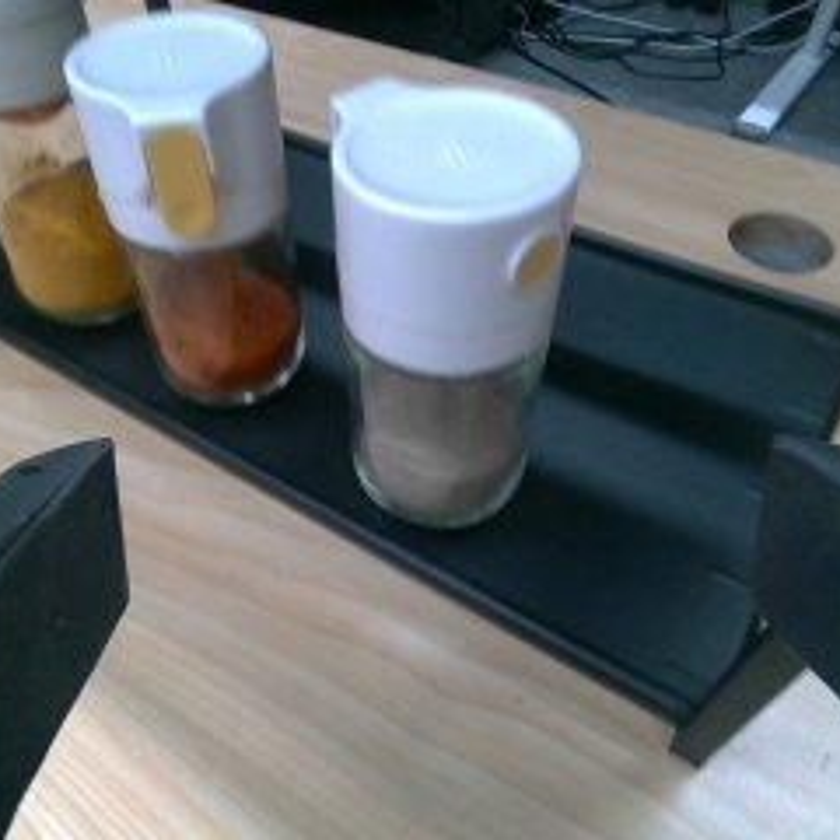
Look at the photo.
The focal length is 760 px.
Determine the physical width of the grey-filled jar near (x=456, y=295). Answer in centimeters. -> Close to 5.6 cm.
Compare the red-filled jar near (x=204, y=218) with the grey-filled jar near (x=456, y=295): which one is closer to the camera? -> The grey-filled jar is the nearer one.
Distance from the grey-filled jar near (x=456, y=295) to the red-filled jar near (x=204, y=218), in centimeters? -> It's about 8.2 cm.
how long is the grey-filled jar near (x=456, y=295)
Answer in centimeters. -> Approximately 13.4 cm.
